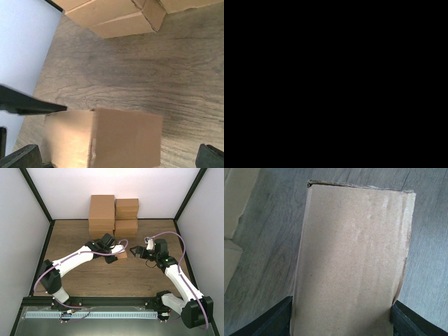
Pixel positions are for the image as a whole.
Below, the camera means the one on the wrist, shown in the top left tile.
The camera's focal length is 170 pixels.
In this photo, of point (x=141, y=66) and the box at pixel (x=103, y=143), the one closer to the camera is the box at pixel (x=103, y=143).
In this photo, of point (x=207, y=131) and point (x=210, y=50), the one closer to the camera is point (x=207, y=131).
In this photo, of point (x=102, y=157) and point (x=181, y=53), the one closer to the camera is point (x=102, y=157).
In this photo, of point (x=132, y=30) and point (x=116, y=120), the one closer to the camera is point (x=116, y=120).
